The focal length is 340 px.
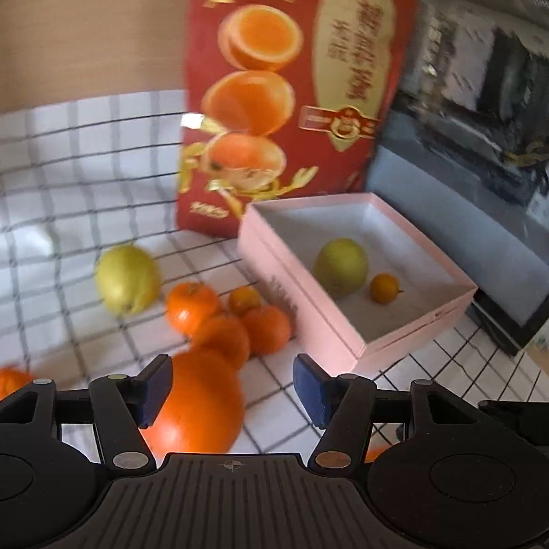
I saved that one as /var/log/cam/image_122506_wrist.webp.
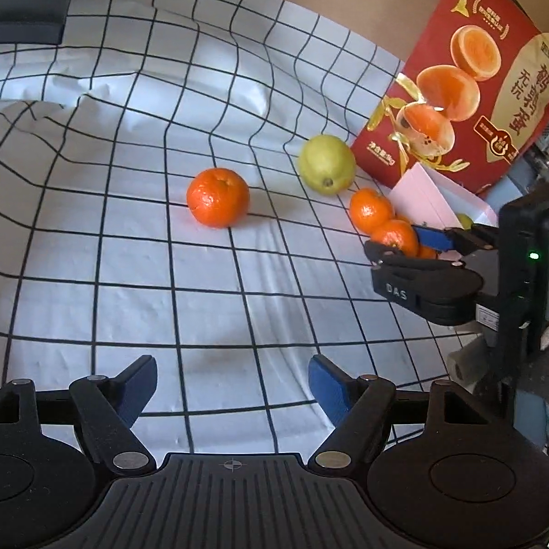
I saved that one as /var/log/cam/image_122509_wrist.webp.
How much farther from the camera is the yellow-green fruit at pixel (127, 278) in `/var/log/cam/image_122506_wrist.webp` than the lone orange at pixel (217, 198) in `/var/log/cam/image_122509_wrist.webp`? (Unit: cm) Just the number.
4.3
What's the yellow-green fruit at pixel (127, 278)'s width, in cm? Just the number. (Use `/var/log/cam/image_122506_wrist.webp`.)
5.6
